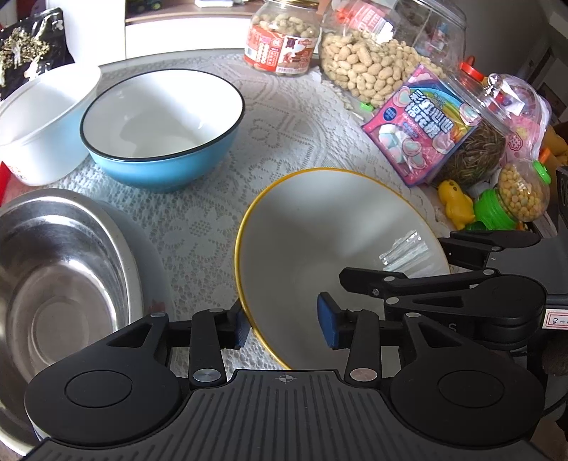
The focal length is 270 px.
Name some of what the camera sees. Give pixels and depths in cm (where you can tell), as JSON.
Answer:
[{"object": "yellow-rimmed white bowl", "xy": [330, 241], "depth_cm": 19.7}, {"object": "blue bowl", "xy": [160, 142], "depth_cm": 25.4}, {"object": "white tub", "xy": [39, 117]}, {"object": "steel bowl", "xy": [60, 284], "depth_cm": 14.9}]

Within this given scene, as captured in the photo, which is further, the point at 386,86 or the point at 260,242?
the point at 386,86

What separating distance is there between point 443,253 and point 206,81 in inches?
10.24

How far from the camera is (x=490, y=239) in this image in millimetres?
161

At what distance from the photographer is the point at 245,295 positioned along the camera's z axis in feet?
0.399

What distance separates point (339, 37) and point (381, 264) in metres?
0.382

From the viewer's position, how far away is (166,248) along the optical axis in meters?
0.200

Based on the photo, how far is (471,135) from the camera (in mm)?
258

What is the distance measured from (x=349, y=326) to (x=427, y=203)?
0.890 ft

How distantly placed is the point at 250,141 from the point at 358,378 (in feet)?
0.900

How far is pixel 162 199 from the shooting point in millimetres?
221

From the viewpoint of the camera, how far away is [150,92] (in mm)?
214

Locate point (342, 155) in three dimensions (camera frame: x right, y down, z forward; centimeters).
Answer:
(7.1, -9.8, 31.5)

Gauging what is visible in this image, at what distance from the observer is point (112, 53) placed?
973 mm

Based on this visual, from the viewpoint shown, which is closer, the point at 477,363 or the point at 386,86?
the point at 477,363

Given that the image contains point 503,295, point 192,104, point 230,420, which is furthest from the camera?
point 192,104

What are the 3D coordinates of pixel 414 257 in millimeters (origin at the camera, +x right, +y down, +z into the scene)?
(96, 18, 180)

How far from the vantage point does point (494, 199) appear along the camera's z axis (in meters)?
0.276
